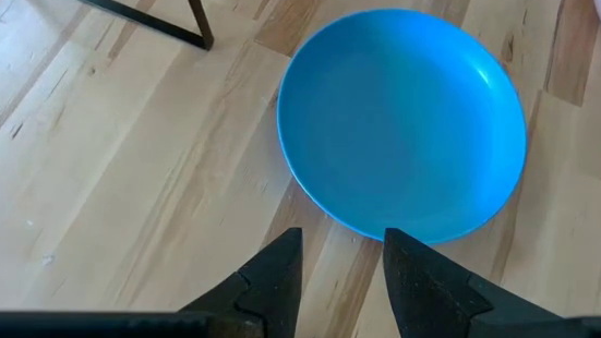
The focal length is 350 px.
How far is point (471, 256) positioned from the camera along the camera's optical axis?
0.900 feet

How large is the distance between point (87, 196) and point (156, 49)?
13.6 cm

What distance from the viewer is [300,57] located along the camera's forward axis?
0.29m

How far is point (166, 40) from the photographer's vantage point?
0.32 meters

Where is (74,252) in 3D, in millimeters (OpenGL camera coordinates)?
(-164, -61, -260)

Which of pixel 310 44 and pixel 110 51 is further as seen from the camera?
pixel 110 51

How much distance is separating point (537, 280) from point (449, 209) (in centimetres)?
9.4

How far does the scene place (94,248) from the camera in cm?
26.2

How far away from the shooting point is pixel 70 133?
286 mm

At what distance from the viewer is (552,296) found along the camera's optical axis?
0.880 feet

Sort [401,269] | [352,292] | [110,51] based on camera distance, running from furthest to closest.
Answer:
[110,51]
[352,292]
[401,269]

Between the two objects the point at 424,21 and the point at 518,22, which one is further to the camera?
the point at 518,22

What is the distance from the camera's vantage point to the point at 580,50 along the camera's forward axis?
34.1cm

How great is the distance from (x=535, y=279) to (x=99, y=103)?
38.1 centimetres

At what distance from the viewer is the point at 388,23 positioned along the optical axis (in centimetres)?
30.6

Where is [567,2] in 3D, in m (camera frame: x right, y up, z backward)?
(0.277, 0.173, -0.358)

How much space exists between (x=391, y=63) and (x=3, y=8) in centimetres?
33.7

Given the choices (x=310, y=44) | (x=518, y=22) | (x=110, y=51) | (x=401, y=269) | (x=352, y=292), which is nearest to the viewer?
(x=401, y=269)

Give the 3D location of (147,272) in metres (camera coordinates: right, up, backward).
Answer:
(-0.111, -0.075, -0.259)

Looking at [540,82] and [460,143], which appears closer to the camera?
[460,143]

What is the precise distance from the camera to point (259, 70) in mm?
313

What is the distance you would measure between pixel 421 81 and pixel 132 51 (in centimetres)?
25.3

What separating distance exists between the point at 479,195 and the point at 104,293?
291 millimetres
